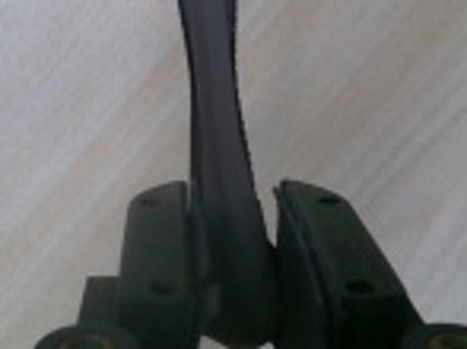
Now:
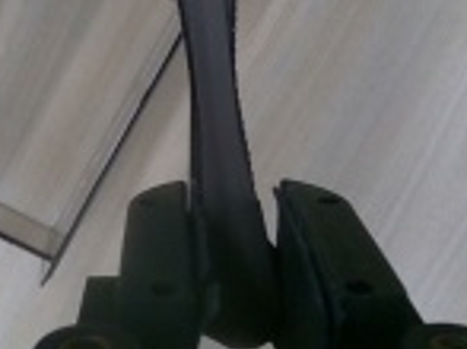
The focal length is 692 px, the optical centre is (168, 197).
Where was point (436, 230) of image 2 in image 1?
out of view
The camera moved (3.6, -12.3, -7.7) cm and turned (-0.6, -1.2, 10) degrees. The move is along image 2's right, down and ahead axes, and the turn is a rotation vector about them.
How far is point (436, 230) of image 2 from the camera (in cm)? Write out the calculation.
In image 1: out of view, so can't triangulate
Estimated depth ≈ 24.0 cm
